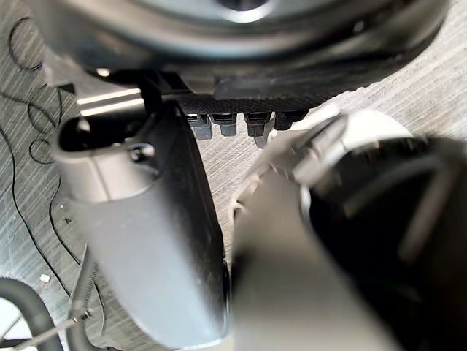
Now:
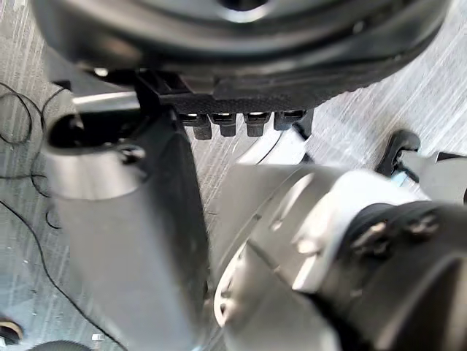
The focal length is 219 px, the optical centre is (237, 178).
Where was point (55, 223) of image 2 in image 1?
[37, 156]
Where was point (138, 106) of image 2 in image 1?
on the gripper
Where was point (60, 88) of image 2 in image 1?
hidden
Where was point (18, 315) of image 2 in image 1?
out of view
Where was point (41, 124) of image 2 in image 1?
hidden
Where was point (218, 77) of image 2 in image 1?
on the gripper
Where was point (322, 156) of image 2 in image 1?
hidden
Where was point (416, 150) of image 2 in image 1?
hidden
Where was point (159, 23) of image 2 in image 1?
on the gripper
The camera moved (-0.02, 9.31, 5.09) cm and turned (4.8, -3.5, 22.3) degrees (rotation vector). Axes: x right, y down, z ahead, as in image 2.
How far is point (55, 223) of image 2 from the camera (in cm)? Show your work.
Match in image 1: (37, 156)
Lens distortion: small
Corrected for the turn = (37, 156) rotated by (-4.8, 3.5, -22.3) degrees = (68, 246)
Disparity in y = 246 - 223 = 23 px
Pixels from centre = 246 - 178 = 68 px
Depth = (focal length · move down - pixels from centre · move ahead) / disparity = (219 · 9.31 - 68 · 5.09) / 23 = (2038.89 - 346.12) / 23 = 1692.77 / 23 = 73.6 cm
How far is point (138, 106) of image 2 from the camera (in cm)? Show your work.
Match in image 1: it moves with the camera, so can't triangulate
Estimated depth ≈ 5.2 cm
